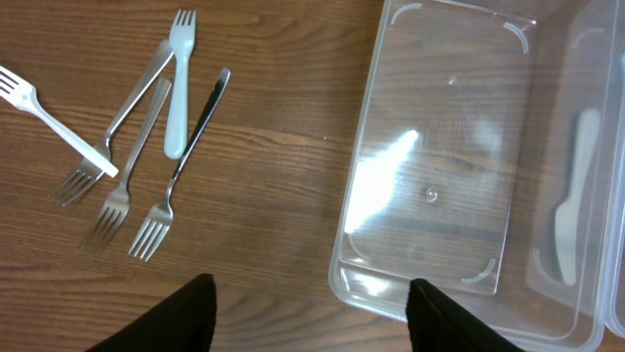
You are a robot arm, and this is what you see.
**Question:** Sweeping the gripper from the image's right edge toward its left edge, which object does it meet first, the white plastic fork at column 18, row 91 or the metal fork at column 157, row 224?
**Answer:** the metal fork

**Question:** Which direction would be a mistaken instruction for sliding from the white plastic fork at column 18, row 91 over to the metal fork at column 157, row 224 in this image, right or left?
**Answer:** left

